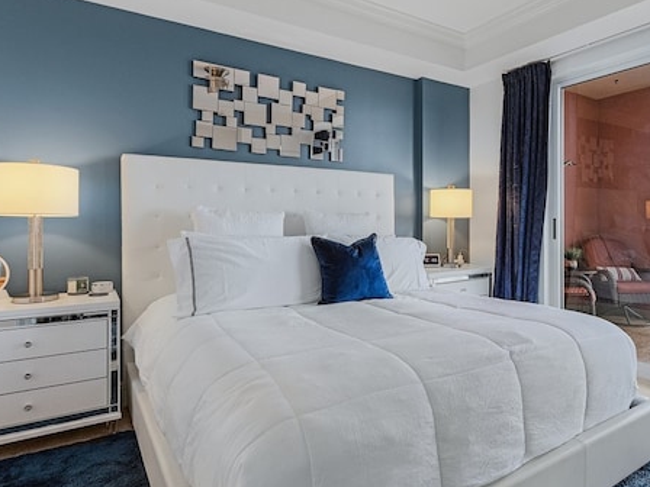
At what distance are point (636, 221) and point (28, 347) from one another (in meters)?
3.98

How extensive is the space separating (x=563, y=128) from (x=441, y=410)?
3.30 metres

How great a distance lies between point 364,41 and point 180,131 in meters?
1.53

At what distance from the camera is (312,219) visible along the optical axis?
324 cm

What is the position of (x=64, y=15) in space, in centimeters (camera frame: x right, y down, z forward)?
(-156, -139, 289)

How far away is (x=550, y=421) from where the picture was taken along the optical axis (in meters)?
1.56

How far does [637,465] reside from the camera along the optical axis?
1875mm

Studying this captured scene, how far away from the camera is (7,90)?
2781mm

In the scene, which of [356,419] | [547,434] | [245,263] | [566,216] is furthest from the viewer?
[566,216]

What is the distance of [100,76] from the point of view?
2.99 meters

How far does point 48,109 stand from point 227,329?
6.36ft

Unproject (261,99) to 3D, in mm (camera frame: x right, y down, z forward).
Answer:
(-466, -1100, 3467)

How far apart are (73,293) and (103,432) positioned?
0.80 m

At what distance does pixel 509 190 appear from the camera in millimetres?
3872

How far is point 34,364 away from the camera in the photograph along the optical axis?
2407 millimetres

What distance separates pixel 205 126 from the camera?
10.8 ft

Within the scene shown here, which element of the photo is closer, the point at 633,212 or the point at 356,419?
the point at 356,419

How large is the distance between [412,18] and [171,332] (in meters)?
2.97

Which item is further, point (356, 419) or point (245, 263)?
point (245, 263)

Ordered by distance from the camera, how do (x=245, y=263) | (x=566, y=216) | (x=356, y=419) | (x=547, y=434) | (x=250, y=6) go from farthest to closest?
1. (x=566, y=216)
2. (x=250, y=6)
3. (x=245, y=263)
4. (x=547, y=434)
5. (x=356, y=419)

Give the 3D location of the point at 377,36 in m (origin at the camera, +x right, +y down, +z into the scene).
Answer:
(0.43, -1.63, 3.48)

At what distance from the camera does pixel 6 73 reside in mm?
2779
